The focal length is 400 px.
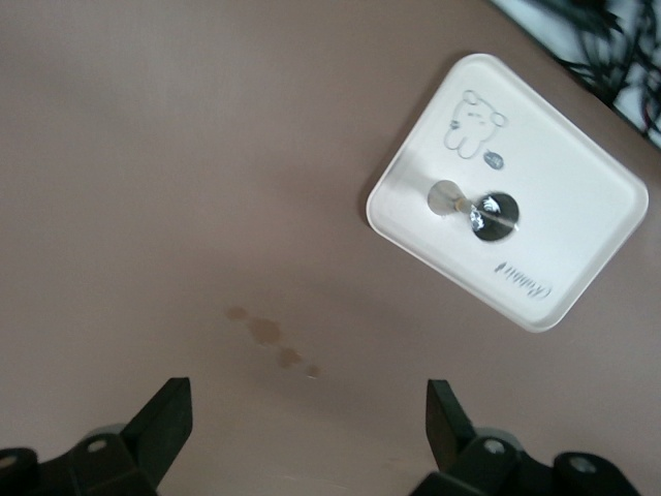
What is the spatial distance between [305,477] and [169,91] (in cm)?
51.8

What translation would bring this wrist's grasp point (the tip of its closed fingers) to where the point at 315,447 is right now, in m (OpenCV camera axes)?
(-0.015, 0.205, 0.381)

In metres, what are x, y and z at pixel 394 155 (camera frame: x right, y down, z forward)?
(0.067, -0.108, 0.447)

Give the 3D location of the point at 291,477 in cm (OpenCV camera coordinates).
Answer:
(-5.9, 31.4, 55.5)

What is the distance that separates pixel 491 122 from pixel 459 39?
3.72 inches

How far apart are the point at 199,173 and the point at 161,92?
0.283 ft

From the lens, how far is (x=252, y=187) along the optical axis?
43.9 centimetres

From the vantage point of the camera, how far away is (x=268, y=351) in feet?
1.63

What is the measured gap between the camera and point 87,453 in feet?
0.34

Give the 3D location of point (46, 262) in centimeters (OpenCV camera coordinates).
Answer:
(-31.3, 1.2, 43.3)

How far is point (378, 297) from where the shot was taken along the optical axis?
1.621ft

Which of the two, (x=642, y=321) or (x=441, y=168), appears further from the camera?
(x=642, y=321)

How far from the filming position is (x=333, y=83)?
418mm

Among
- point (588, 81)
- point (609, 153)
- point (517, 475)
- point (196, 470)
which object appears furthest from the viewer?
point (196, 470)

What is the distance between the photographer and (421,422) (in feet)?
1.82

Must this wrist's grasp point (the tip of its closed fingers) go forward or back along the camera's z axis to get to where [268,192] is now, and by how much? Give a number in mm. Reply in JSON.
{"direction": "forward", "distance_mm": 278}

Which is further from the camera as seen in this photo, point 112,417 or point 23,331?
point 112,417

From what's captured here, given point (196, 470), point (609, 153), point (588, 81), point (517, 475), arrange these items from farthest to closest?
1. point (196, 470)
2. point (609, 153)
3. point (588, 81)
4. point (517, 475)

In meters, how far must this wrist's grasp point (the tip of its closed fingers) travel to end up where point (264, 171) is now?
0.32

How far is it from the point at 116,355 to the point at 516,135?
53.5cm

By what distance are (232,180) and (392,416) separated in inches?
14.78

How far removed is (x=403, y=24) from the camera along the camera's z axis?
411 mm

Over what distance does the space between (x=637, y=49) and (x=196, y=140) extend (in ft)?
1.61

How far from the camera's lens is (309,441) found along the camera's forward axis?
541 millimetres

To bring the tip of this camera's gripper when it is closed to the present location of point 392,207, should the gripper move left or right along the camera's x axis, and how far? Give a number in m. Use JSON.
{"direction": "right", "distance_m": 0.078}

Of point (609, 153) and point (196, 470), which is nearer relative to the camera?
point (609, 153)

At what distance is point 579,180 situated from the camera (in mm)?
480
